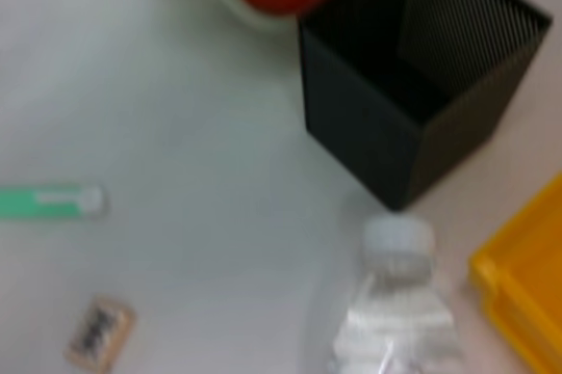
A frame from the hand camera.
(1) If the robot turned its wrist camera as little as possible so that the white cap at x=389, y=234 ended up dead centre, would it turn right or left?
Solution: right
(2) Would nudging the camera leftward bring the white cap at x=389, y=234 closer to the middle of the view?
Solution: no
